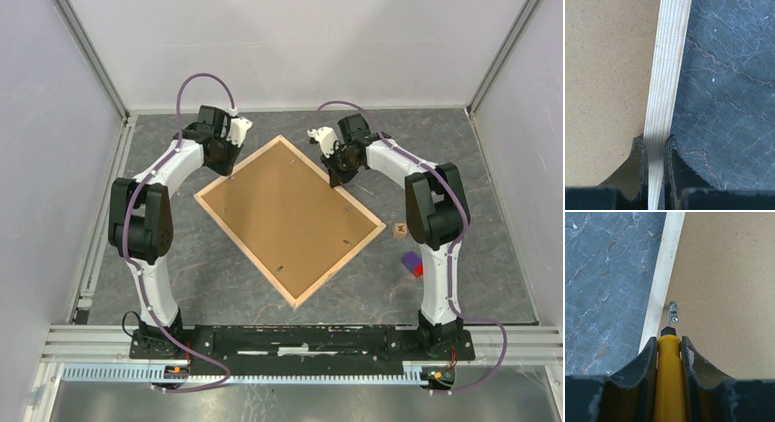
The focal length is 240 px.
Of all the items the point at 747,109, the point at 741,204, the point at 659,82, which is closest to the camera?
the point at 741,204

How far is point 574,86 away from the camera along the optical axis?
5.86 inches

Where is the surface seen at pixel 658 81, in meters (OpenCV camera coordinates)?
(-0.007, -0.013, 0.135)

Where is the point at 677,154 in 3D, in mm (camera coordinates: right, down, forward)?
(3, 23, 111)

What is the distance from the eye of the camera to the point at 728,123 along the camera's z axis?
0.528ft

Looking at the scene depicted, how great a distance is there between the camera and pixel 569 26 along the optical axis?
0.14 metres

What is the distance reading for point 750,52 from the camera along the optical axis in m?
0.15

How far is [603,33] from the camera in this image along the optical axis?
0.14 metres

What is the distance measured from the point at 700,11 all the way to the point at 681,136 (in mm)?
79

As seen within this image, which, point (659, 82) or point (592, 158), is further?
point (592, 158)

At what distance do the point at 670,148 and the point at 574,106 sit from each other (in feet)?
0.24

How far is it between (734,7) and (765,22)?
20 millimetres

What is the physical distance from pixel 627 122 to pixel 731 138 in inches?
2.76

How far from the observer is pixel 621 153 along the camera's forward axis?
0.530ft

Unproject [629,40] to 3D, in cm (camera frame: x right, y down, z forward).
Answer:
(-2.4, -3.7, 14.1)

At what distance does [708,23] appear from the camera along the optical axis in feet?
0.47

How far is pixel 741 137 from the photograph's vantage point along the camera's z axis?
0.16m

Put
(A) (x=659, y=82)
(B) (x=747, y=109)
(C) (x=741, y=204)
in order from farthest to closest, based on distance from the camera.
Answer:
1. (B) (x=747, y=109)
2. (A) (x=659, y=82)
3. (C) (x=741, y=204)

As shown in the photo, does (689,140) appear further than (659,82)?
Yes

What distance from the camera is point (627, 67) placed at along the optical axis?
14.5 cm

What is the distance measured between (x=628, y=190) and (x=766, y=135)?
0.12 metres

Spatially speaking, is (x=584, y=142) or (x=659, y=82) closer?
(x=659, y=82)

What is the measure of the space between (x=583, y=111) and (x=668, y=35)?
7.2 centimetres
